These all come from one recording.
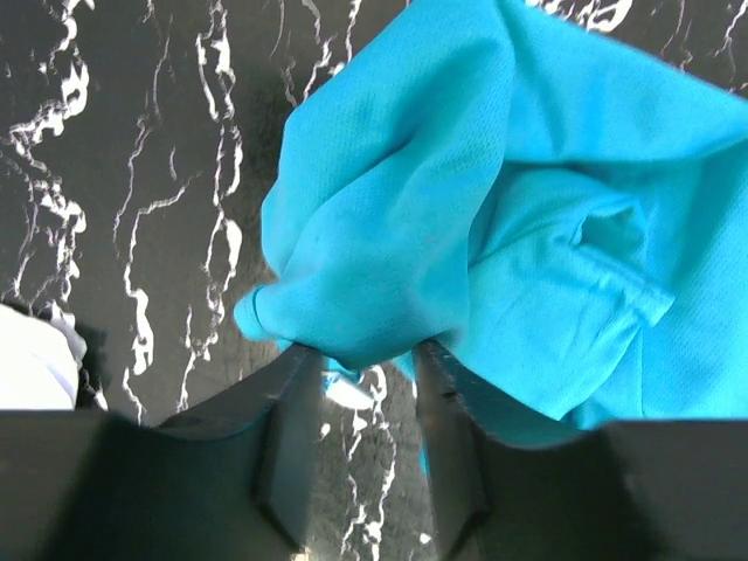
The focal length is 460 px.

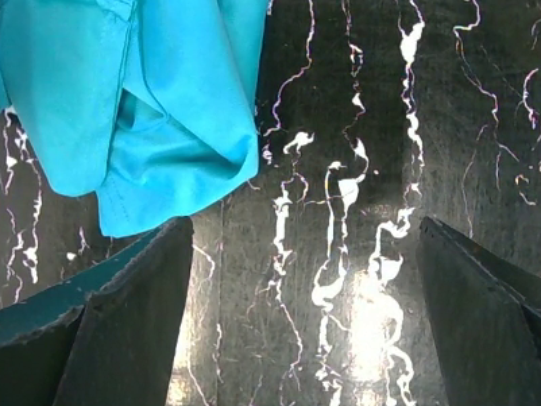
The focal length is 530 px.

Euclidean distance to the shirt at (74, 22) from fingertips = 23.5cm.
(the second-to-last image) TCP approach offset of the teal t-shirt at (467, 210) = 2.7cm.
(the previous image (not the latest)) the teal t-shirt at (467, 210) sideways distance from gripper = Right by 3.0cm.
